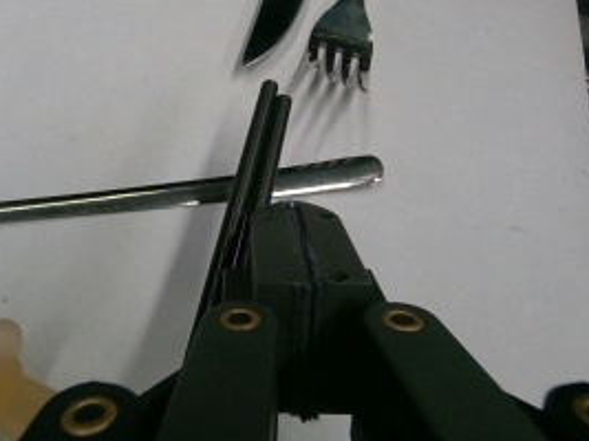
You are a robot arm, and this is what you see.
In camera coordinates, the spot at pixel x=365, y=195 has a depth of 155 mm.
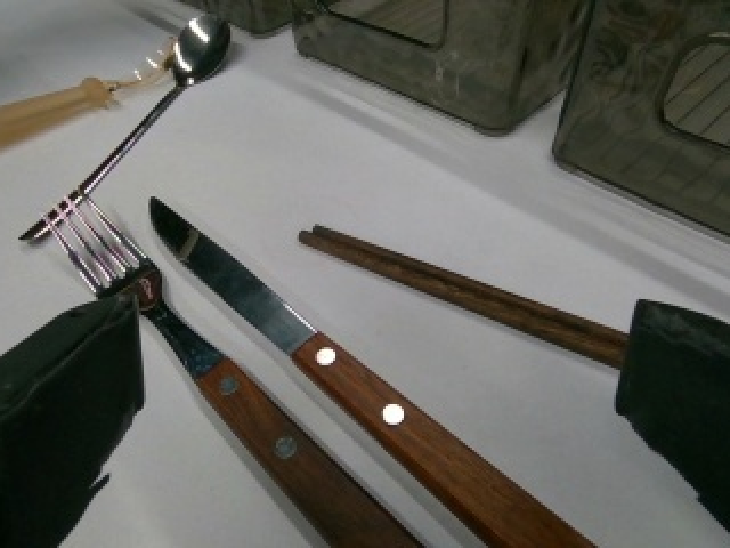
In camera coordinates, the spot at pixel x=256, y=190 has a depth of 213 mm.
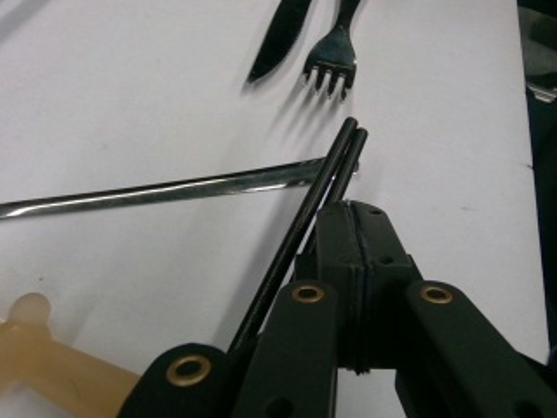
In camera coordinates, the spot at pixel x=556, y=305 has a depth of 195 mm.
